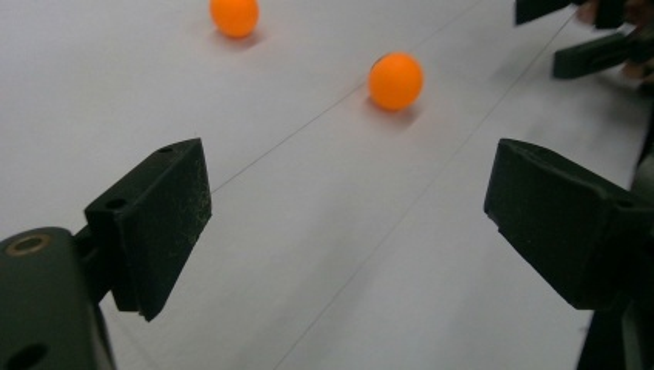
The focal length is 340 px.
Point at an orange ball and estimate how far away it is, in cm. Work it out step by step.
Location: (395, 71)
Edge pixels: (395, 53), (395, 110)
Size in the image = 110 - 53 = 57 px
Real size ~ 3.9 cm
Depth = focal length * real size / size in the image = 340 * 3.9 / 57 = 23.3 cm
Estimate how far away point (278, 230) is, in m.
0.19
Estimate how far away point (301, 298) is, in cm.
16.6
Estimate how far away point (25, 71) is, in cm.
23.5
